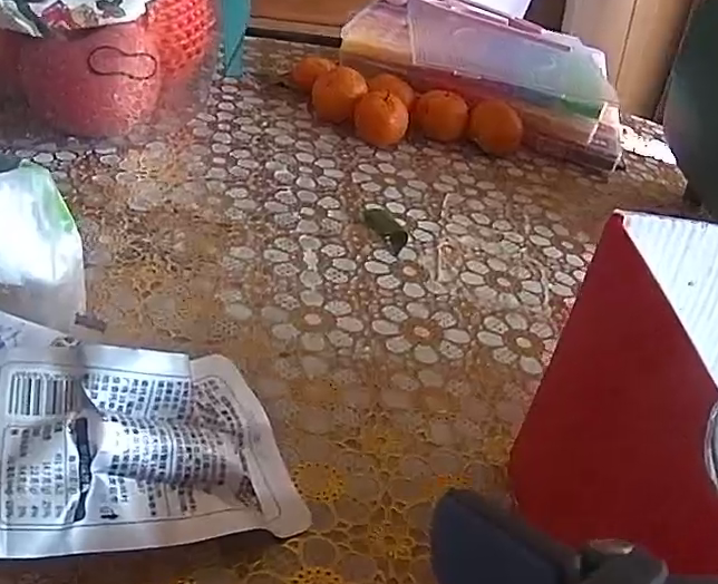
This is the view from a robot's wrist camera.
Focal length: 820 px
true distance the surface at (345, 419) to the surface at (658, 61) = 159.0 cm.
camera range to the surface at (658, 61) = 166.0 cm.
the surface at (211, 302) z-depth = 36.0 cm.
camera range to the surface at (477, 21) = 58.8 cm.
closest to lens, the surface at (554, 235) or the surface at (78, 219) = The surface at (78, 219).
